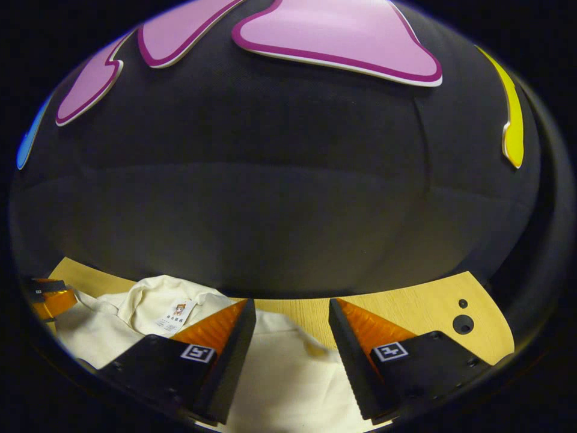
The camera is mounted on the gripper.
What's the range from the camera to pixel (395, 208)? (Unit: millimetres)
163 millimetres
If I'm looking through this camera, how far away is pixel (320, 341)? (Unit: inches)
8.0 inches
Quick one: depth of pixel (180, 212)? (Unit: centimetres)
15.5 centimetres
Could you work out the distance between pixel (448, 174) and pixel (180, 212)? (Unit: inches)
10.3 inches
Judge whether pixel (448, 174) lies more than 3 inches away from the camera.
Yes
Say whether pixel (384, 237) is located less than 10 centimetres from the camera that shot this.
No
